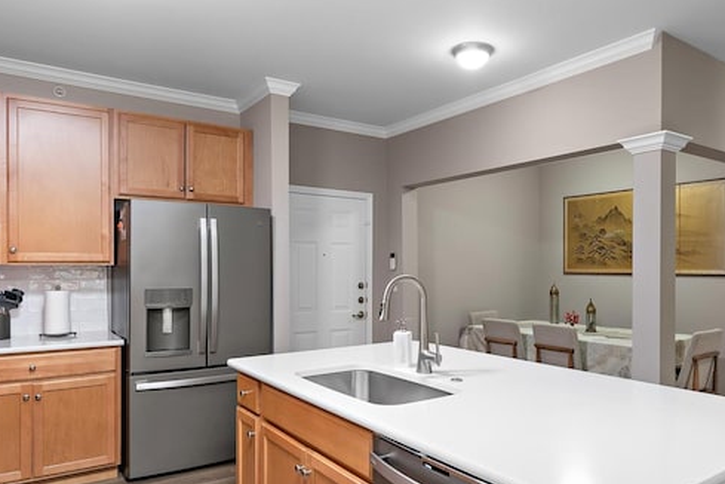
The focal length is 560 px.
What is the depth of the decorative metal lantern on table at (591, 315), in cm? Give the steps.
Opposite edges: (590, 299), (590, 333)
Real size ≈ 29.2 cm
Apparent size = 333 - 299 = 34 px
Distance = focal length · real size / apparent size = 560 · 29.2 / 34 = 480.9 cm
